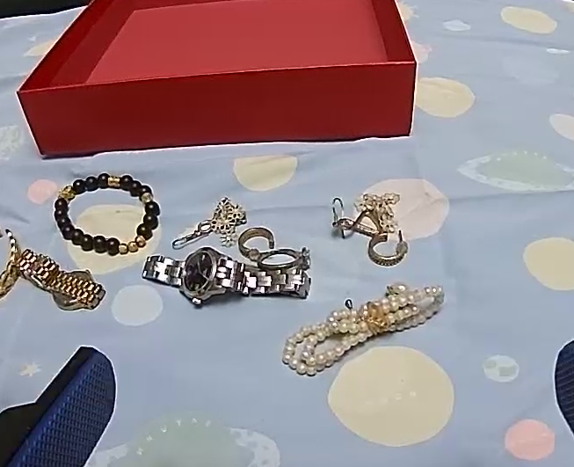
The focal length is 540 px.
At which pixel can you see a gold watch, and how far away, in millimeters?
[62,281], 248 millimeters

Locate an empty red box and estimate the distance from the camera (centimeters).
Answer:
[234,105], 29.8 centimeters

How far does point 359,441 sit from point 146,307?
11.2 cm

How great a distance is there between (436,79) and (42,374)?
0.992 feet

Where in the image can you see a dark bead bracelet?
(108, 213)

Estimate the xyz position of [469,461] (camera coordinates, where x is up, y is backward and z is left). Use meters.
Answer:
(-0.083, -0.175, -0.064)

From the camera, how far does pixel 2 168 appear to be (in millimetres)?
322

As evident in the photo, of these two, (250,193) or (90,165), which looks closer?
(250,193)

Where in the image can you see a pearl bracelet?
(361, 327)

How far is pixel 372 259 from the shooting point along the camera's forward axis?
0.25 metres

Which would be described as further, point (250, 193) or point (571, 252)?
point (250, 193)

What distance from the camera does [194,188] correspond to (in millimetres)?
293

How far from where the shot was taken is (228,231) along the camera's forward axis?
0.880 feet

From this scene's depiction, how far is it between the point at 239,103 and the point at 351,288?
126 millimetres

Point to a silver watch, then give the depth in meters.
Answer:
(225, 277), 0.231 meters

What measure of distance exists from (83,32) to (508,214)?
0.33 metres

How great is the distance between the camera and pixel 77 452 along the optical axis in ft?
0.31

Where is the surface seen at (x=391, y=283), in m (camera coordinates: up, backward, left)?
(-0.023, -0.237, -0.046)

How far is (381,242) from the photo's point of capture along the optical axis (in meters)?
0.26

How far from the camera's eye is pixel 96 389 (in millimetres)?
105

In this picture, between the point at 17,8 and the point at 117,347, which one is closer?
the point at 117,347

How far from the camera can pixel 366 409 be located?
196 millimetres
